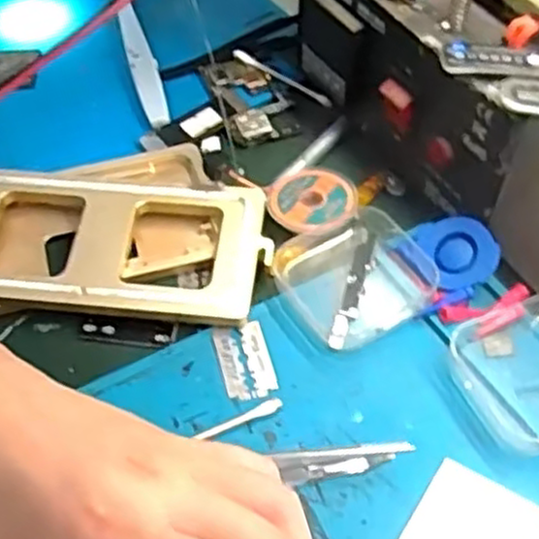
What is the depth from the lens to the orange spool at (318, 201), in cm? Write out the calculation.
Edge pixels: (266, 202), (359, 202)
Physical span across the line of sight ~ 4.8 cm
Span in the image = 359 - 266 = 93 px
Focal length ~ 760 px
Distance from the camera = focal length * physical span / span in the image = 760 * 4.8 / 93 = 39.2 cm
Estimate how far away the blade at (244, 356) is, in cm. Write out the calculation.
Edge pixels: (235, 328), (256, 399)
Physical span across the line of sight ~ 3.4 cm
Span in the image = sqrt((256 - 235)**2 + (399 - 328)**2) = 74 px
Distance from the camera = focal length * physical span / span in the image = 760 * 3.4 / 74 = 34.9 cm
